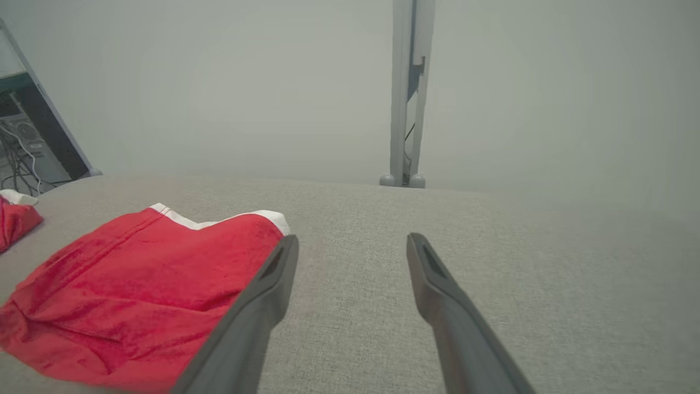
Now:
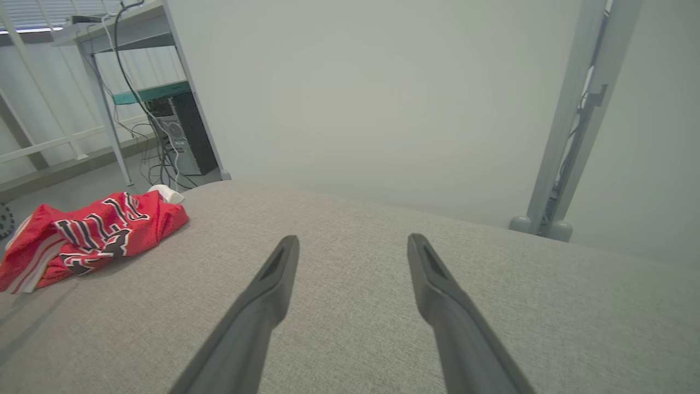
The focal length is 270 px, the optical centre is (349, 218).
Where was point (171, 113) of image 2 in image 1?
[18, 110]
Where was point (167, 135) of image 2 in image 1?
[16, 139]
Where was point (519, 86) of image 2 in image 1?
[361, 61]
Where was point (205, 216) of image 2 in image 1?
[62, 213]
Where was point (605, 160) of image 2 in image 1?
[435, 119]
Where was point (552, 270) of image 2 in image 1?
[373, 205]
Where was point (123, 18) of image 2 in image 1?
out of view
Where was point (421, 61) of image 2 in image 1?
[275, 40]
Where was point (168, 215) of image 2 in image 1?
[16, 217]
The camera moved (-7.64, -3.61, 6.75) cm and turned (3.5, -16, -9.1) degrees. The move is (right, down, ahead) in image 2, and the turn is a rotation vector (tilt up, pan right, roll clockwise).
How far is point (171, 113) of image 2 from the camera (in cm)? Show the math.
In image 1: (18, 110)
Lens distortion: too large to triangulate
Depth by eye ≈ 148.7 cm
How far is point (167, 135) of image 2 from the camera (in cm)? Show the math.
In image 1: (16, 139)
Lens distortion: too large to triangulate
Depth by eye ≈ 157.6 cm
